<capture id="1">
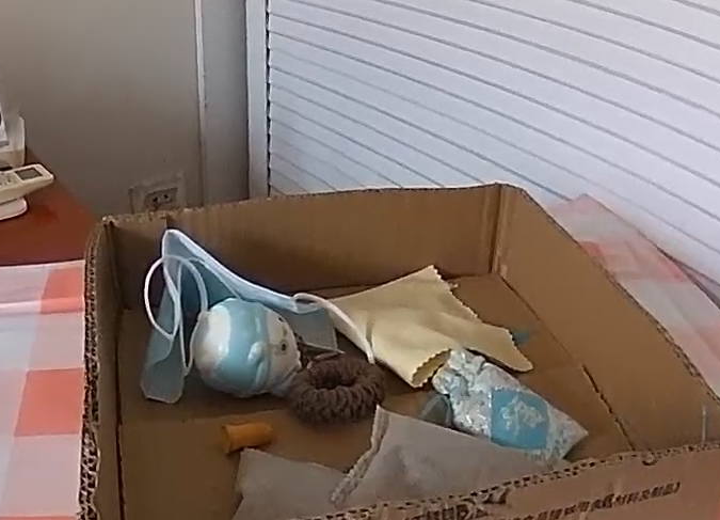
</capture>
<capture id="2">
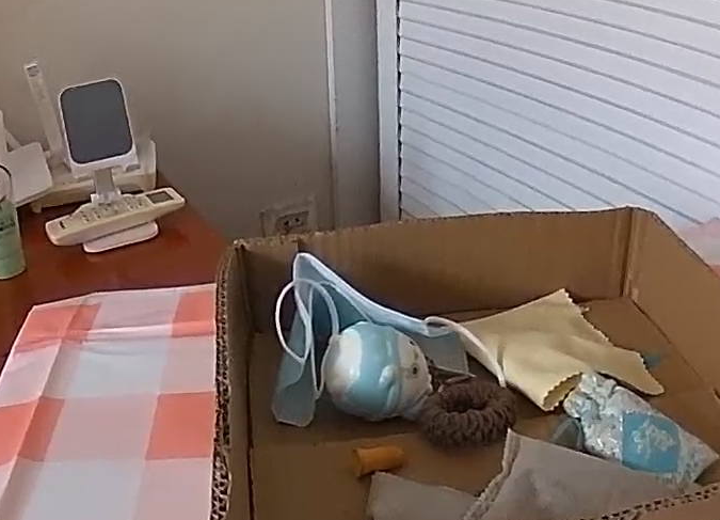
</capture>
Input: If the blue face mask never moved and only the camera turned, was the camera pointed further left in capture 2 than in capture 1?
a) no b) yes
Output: b)
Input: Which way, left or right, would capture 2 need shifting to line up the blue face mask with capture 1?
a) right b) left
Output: b)
